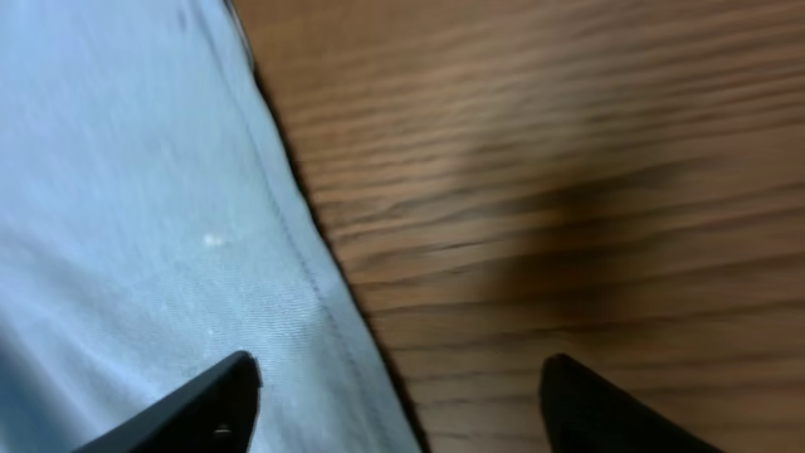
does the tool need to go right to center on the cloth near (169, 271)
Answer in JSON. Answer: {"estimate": false}
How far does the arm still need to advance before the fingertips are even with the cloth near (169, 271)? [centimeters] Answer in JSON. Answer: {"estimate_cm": 5.5}
